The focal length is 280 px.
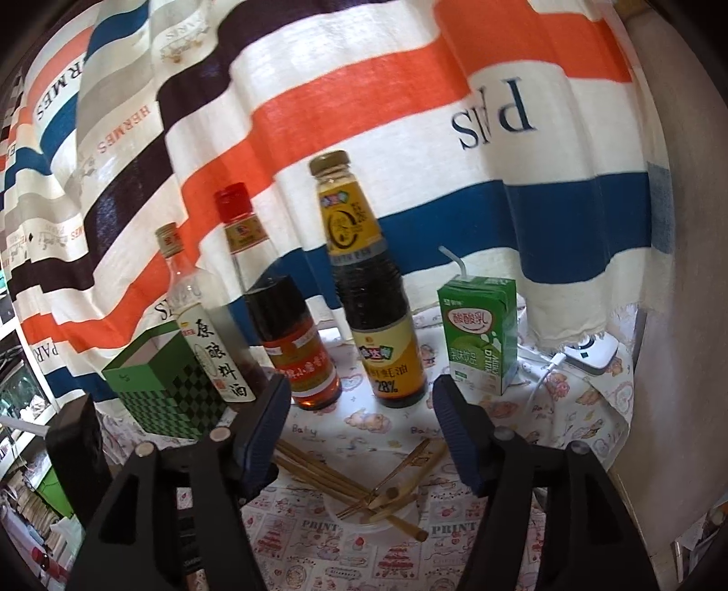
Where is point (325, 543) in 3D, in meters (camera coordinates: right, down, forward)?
(-0.047, 0.302, 0.258)

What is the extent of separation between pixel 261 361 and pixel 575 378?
370 millimetres

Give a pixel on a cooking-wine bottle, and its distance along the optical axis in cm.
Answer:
(209,345), 28.3 cm

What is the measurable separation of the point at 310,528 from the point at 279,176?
0.420 m

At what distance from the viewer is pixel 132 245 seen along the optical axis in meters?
0.279

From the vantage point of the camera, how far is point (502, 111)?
0.384 feet

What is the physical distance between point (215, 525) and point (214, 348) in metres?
0.275

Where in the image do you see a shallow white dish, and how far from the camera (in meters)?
(351, 520), 0.207 meters

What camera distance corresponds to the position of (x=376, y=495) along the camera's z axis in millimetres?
242

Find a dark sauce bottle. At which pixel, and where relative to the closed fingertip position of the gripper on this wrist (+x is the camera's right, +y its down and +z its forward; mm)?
[373,318], offset (8, -27, 100)

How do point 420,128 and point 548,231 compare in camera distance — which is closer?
point 548,231

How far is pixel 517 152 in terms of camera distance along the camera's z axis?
12.6 cm

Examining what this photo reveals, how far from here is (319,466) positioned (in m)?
0.258

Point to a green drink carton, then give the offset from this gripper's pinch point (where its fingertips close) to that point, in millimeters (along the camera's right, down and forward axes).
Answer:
[478,336], offset (103, -10, 105)

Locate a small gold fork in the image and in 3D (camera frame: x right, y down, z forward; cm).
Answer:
(396, 471), at (3.8, 18.0, 26.6)

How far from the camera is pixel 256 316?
26.6 cm

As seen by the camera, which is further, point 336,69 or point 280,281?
point 280,281

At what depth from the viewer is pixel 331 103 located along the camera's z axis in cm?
18.5

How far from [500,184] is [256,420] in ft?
0.780

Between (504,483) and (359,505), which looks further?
(359,505)

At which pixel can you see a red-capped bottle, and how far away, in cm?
[296,350], 27.3 cm

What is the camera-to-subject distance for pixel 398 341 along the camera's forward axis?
23.9 centimetres

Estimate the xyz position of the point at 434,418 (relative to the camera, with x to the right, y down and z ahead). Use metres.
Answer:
(0.071, 0.109, 0.252)
